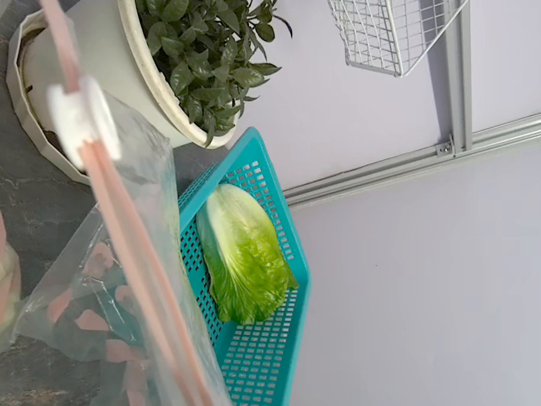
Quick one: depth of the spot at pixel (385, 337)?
76.2 centimetres

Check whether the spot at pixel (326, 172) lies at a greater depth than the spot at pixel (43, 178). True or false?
True

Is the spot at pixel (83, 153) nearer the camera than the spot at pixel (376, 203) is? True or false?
True

